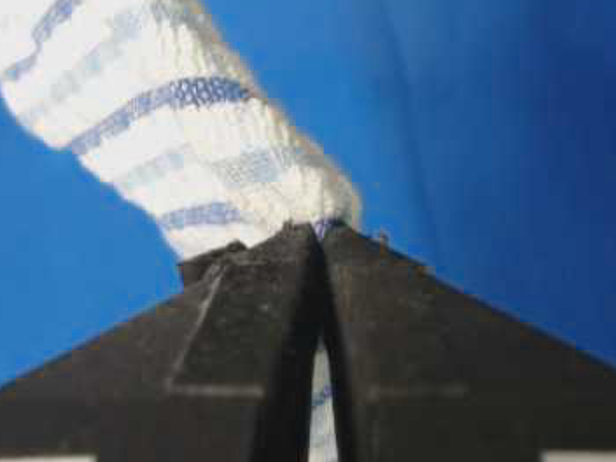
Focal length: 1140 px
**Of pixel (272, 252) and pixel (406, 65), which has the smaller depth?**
pixel (272, 252)

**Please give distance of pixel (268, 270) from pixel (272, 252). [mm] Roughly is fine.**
9

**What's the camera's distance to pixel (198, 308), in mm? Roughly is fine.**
111

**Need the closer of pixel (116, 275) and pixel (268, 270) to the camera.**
pixel (268, 270)

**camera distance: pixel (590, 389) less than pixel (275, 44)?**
yes

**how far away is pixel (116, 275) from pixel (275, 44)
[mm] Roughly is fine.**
143

